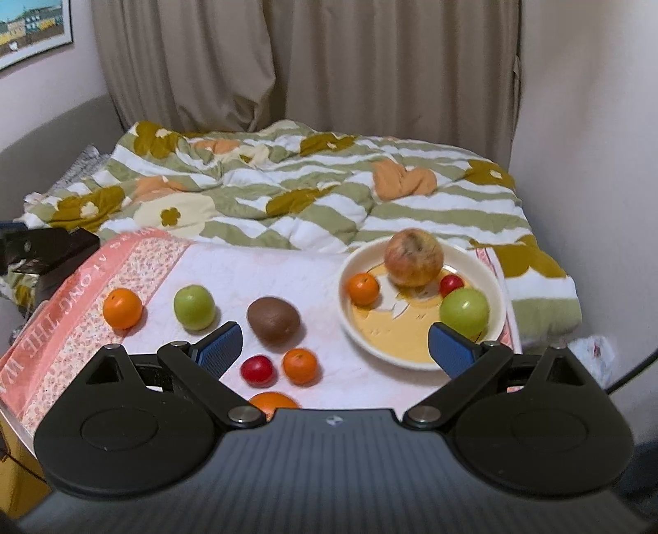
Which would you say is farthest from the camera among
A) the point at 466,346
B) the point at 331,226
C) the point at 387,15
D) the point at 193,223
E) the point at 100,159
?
the point at 100,159

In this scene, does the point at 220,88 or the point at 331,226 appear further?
the point at 220,88

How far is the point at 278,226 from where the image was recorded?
2.375 ft

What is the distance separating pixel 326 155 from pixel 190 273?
2.759 feet

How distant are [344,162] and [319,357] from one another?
2.931 ft

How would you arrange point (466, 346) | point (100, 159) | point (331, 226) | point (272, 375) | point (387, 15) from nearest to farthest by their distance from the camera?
point (466, 346), point (272, 375), point (331, 226), point (387, 15), point (100, 159)

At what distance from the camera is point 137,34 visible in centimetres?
104.4

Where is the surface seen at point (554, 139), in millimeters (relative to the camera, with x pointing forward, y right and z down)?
(784, 751, -392)

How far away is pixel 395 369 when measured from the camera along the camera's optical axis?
29.4 centimetres

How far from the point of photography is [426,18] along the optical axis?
96.8cm

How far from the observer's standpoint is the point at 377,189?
881 millimetres

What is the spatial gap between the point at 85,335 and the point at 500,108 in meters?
1.574

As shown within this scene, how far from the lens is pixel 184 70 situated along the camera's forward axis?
3.844 ft

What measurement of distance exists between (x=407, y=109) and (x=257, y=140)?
699 millimetres

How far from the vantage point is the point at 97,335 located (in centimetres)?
31.8

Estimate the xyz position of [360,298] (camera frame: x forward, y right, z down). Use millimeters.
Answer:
(341, 31, 49)

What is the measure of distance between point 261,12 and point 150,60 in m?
0.679

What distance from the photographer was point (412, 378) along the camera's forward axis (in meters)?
0.285

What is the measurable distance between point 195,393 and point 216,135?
152.9cm

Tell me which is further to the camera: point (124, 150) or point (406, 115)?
point (406, 115)

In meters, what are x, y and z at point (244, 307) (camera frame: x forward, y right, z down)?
(0.365, -0.109, 0.065)

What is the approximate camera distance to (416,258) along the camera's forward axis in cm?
33.3

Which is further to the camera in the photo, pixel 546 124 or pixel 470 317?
pixel 546 124
